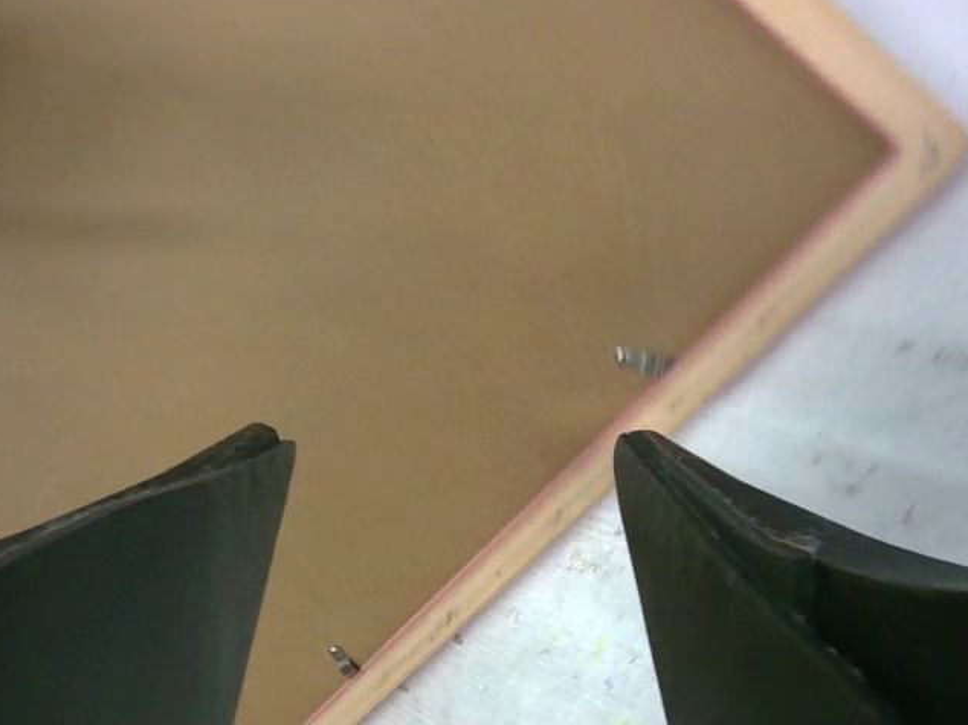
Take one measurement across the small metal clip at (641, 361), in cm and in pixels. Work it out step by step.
Actual span ≈ 2.1 cm
Opposite edges: (615, 355), (669, 368)
Apparent span = √((669 − 615)² + (368 − 355)²) = 56 px
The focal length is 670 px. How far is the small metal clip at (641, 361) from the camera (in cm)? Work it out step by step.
Distance from the camera = focal length × actual span / apparent span = 670 × 2.1 / 56 = 25.1 cm
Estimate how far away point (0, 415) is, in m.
0.317
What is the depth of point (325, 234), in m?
0.269
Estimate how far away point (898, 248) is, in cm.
22.2
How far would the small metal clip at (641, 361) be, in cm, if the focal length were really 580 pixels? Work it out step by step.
Distance from the camera = focal length × actual span / apparent span = 580 × 2.1 / 56 = 21.8 cm
